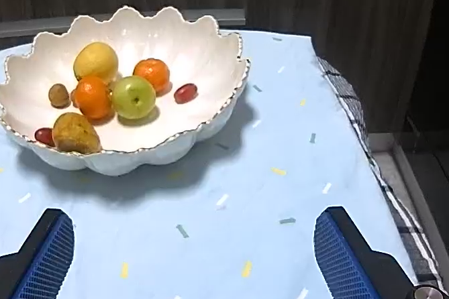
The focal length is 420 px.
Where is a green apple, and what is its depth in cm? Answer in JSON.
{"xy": [133, 93], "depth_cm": 43.3}
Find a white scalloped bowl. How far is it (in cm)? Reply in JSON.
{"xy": [204, 57], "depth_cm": 50.9}
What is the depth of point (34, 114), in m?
0.453
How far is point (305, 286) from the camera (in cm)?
28.4
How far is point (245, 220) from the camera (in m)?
0.344
